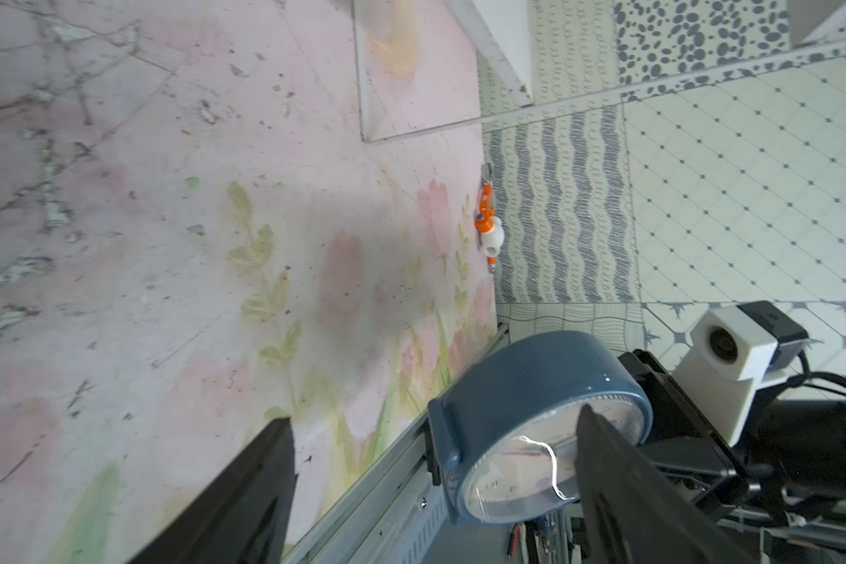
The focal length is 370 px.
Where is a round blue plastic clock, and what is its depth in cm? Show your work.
Location: (505, 414)
Edge pixels: (438, 468), (634, 381)
Apparent span = √((634 − 438)² + (468 − 381)²) = 214 px
Actual span ≈ 11.0 cm
Distance = focal length × actual span / apparent span = 370 × 11.0 / 214 = 19.0 cm
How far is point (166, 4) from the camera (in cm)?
19.8
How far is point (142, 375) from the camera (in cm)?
17.5
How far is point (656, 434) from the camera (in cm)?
25.9
